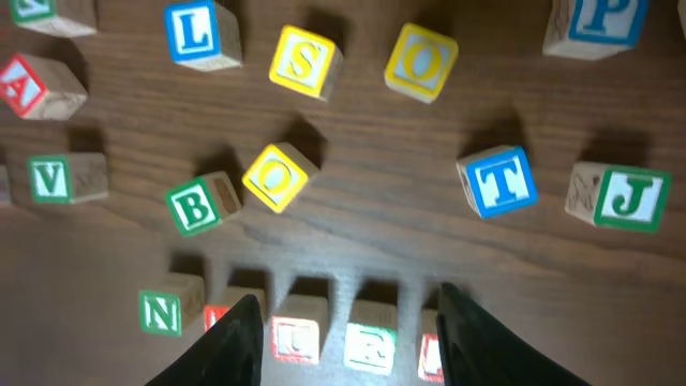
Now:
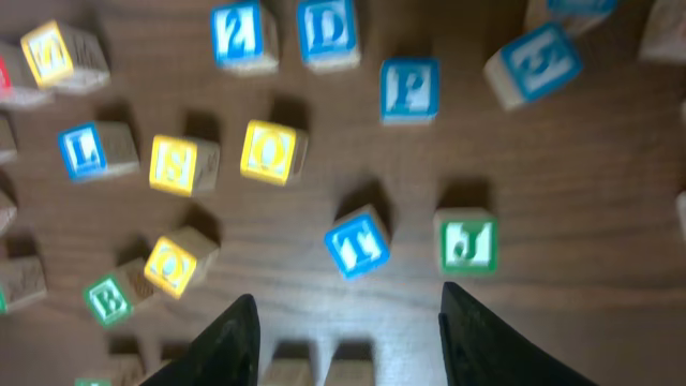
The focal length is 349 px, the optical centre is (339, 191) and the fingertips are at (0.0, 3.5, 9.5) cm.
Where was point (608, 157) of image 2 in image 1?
out of view
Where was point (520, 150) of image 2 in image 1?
out of view
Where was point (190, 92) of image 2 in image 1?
out of view
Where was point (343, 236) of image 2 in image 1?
[487, 171]
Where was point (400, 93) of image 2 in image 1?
[596, 14]
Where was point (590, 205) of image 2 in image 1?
out of view
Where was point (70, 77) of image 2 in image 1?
out of view
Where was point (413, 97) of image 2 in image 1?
[609, 21]
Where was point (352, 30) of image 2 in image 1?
out of view
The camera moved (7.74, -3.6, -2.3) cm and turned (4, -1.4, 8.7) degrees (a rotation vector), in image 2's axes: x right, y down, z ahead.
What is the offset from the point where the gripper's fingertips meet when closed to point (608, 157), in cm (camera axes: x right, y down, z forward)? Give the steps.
Same point in image 1: out of view, so can't triangulate
Depth by eye ≈ 20.0 cm
Right of the camera ≈ 15.6 cm
Down from the camera ≈ -2.0 cm
From the fingertips = (right, down, depth) - fingertips = (15.6, -2.0, 20.0) - (0.0, 3.5, 9.5) = (15.6, -5.5, 10.5) cm
If I closed now, would that point be between the fingertips? no
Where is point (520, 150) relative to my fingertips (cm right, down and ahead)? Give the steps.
Same point in image 1: out of view, so can't triangulate
Depth by eye ≈ 20.8 cm
Right of the camera = (x - centre x) * depth / focal length = (520 - 339) * 20.8 / 349 = 10.8 cm
Down from the camera = (y - centre y) * depth / focal length = (150 - 191) * 20.8 / 349 = -2.4 cm
From the fingertips = (right, down, depth) - fingertips = (10.8, -2.4, 20.8) - (0.0, 3.5, 9.5) = (10.8, -5.9, 11.3) cm
If I closed now, would that point be between the fingertips? no
